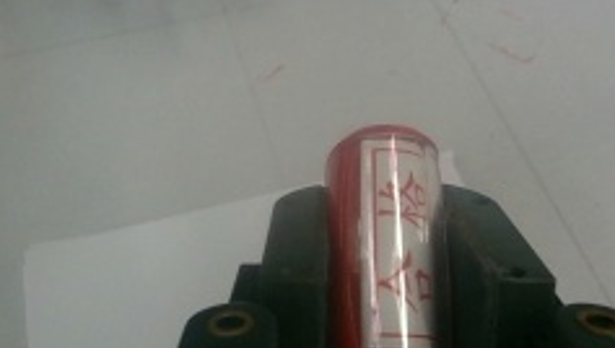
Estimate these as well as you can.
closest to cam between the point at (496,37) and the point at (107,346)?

The point at (107,346)

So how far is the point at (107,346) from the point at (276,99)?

Roughly 11.0 centimeters

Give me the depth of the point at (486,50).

Roughly 24.3 centimeters

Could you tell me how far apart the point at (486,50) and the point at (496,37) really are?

Roughly 1.0 centimeters

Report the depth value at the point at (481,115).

Roughly 22.4 centimeters

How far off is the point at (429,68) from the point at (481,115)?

Roughly 3.1 centimeters

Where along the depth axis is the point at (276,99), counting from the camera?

Roughly 22.8 centimeters

